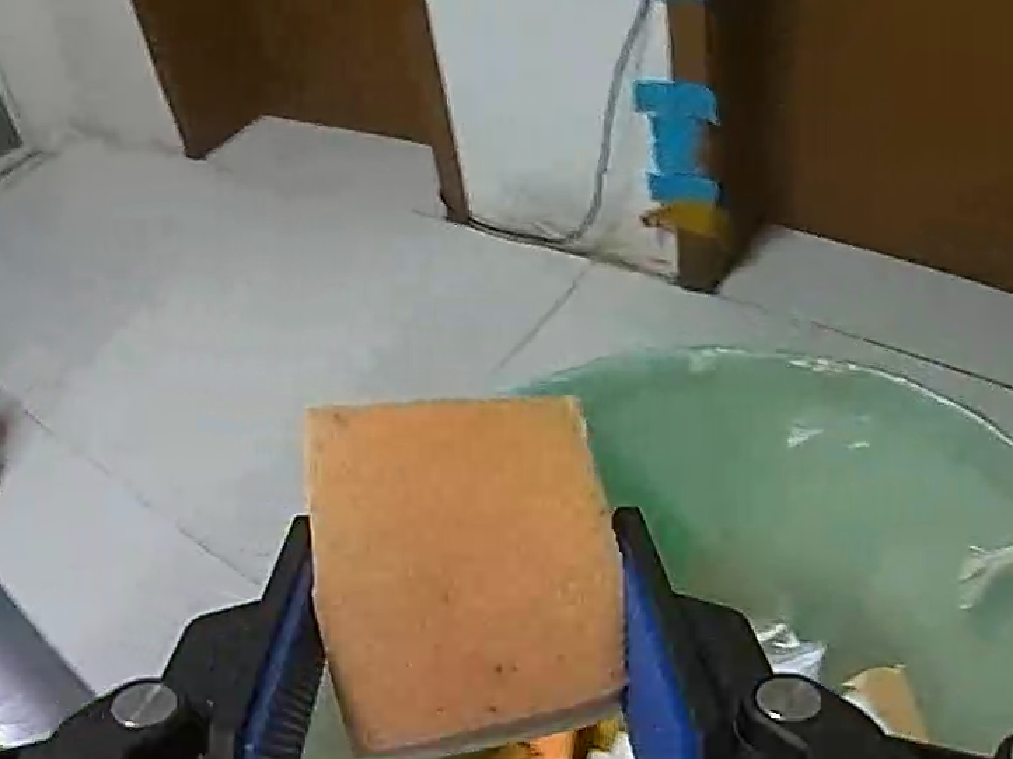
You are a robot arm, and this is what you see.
(1) Suppose the green-lined trash bin seen at [856, 475] gets bumped leftward in the photo. Does that move it toward the centre? Format: JSON
Solution: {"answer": "yes"}
(2) Suppose you stand behind the camera facing the same way. Which shoulder, left or right, is the green-lined trash bin seen at [856, 475] closer to? Format: JSON
Solution: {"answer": "right"}
